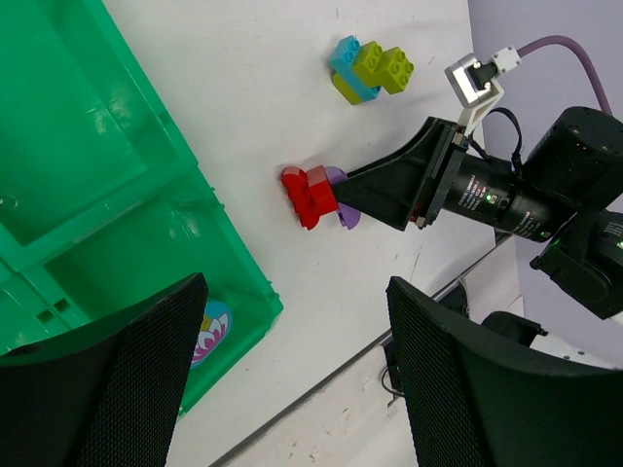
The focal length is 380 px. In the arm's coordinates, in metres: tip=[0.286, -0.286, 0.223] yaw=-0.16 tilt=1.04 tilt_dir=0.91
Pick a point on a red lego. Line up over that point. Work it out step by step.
Red lego: pixel (310, 194)
Spot straight below the gripper: (145, 250)
Offset right in the picture ≈ 0.142 m
Offset up in the picture ≈ 0.053 m
Picture right, in the arm's axes = (cos(yaw), sin(yaw)) = (cos(-0.16), sin(-0.16)) = (0.987, -0.159)
Picture up, in the arm's axes = (-sin(yaw), cos(yaw)) = (0.159, 0.987)
Move = offset right · picture right + offset up · picture up = 0.142 · (0.987, -0.159) + 0.053 · (0.159, 0.987) = (0.149, 0.030) m
Goal = tip + move = (0.286, -0.286) + (0.149, 0.030) = (0.435, -0.256) m
Distance to move = √(0.149² + 0.030²) = 0.152 m
Lined up already (within 0.02 m)? 0.152 ≥ 0.02, so no
